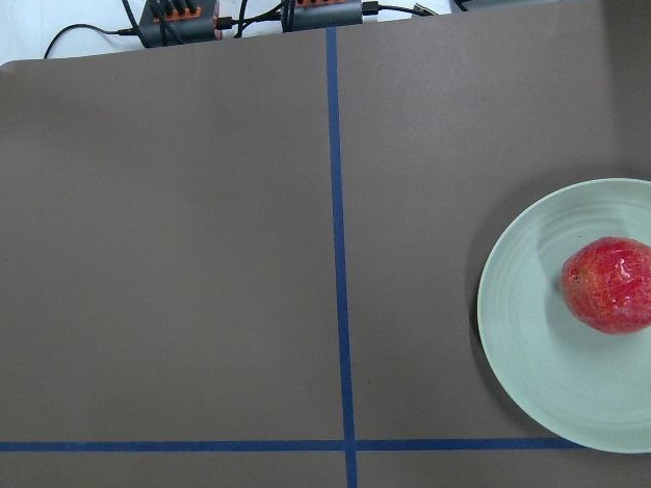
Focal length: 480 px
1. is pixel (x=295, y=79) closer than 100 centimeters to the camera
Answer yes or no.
Yes.
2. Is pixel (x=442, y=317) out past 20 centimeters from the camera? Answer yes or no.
Yes.
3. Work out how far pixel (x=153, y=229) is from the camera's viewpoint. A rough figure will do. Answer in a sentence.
The depth is 48 centimeters.
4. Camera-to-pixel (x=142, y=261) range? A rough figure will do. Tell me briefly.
48 centimeters, roughly.
